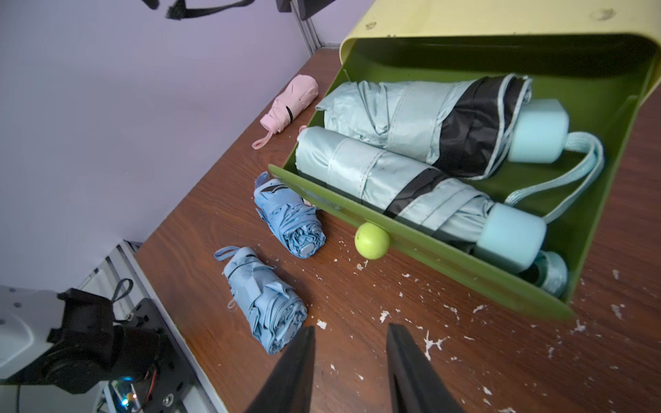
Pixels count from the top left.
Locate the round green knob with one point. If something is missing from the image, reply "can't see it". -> (371, 240)
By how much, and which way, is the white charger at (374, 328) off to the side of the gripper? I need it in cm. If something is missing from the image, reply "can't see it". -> can't see it
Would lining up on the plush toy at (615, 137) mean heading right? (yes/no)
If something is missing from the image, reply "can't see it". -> can't see it
